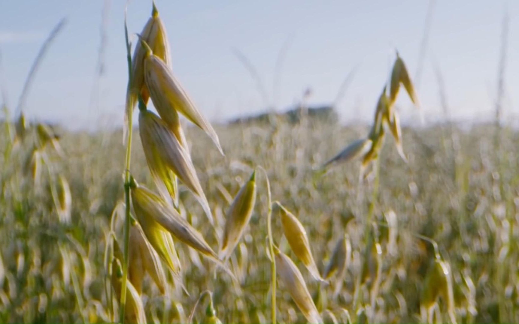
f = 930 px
The backlit seed husk @ (168, 159) — how long is it, in centimetres? Tell me briefly.
Probably 2.4 cm.
The oat spikelet @ (173, 97) — how long is it, in centimetres? Tell me briefly.
Probably 2.6 cm.
Do you know how wide the oat spikelet @ (173, 97) is, in centimetres? Tell me briefly.
Around 0.6 cm across.
Does the width of the backlit seed husk @ (168, 159) exceed 1.8 cm?
no
For this image, determine the depth of the oat stalk @ (126, 188). I need it in centimetres. Tell me briefly.
Looks like 16.8 cm.
